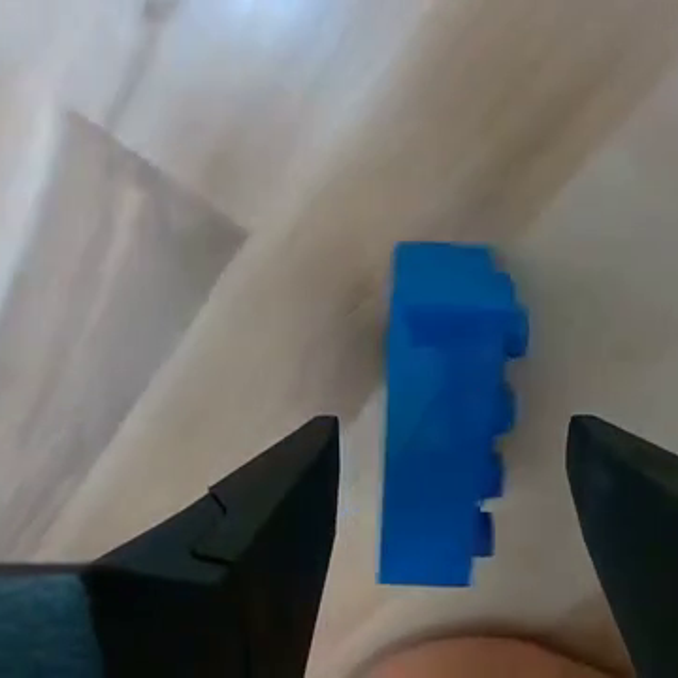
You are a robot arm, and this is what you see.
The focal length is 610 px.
Q: Please give the three-axis offset from the jaws to the blue block at pixel 445,415.
A: 2 millimetres to the left / 8 millimetres up / 3 millimetres back
